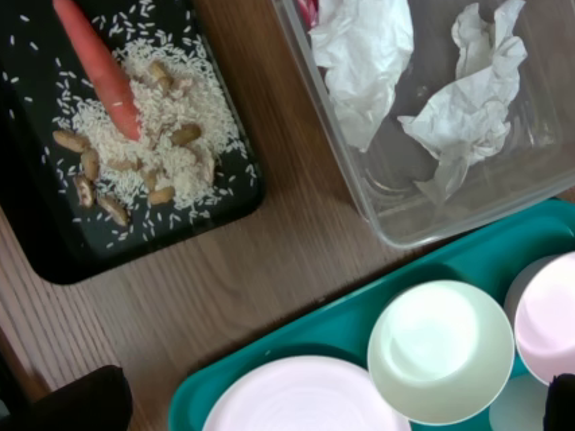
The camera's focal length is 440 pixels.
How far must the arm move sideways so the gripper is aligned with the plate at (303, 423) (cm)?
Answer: 3.2 cm left
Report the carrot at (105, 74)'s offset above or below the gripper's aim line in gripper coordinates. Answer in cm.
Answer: 3.9 cm up
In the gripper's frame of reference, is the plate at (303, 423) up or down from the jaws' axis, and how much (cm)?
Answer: 25.1 cm down
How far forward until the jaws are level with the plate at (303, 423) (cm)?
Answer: Approximately 20.8 cm
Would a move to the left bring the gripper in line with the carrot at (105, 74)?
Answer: Yes
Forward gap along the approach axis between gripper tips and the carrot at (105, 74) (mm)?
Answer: Approximately 269 mm
